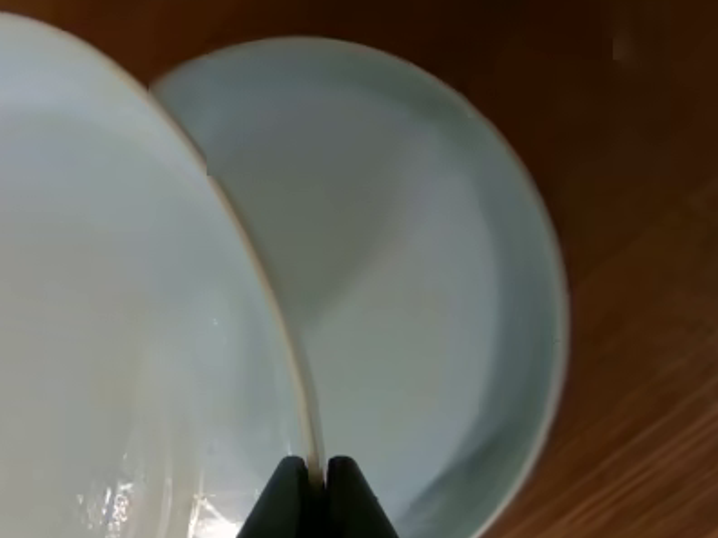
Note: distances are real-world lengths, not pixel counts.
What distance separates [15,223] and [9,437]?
46 mm

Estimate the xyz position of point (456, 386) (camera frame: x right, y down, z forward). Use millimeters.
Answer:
(31, 39, 196)

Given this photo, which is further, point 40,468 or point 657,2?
point 657,2

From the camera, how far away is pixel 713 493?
0.580ft

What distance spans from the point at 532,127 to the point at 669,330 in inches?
2.94

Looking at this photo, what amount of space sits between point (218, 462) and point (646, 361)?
135mm

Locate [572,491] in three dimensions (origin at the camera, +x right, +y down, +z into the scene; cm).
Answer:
(6.6, 6.9, 18.7)

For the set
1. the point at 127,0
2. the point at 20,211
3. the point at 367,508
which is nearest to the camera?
the point at 367,508

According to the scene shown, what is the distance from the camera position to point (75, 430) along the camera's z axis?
117 mm

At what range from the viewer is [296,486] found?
79mm

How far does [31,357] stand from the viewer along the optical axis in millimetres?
120

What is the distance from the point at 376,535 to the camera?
0.067m

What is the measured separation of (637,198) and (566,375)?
58mm

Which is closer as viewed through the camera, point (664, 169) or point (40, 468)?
point (40, 468)

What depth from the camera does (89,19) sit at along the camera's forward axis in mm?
245

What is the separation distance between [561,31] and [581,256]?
0.237 feet

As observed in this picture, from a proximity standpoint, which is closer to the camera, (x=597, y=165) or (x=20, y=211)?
(x=20, y=211)

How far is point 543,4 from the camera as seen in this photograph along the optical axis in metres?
0.194

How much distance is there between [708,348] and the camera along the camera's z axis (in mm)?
178

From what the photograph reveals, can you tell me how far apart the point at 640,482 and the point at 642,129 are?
0.351 ft

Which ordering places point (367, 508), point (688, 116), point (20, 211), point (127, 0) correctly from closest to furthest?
point (367, 508), point (20, 211), point (688, 116), point (127, 0)

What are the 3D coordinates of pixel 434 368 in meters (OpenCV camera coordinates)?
(0.025, 0.033, 0.198)

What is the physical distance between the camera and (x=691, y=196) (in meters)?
0.181
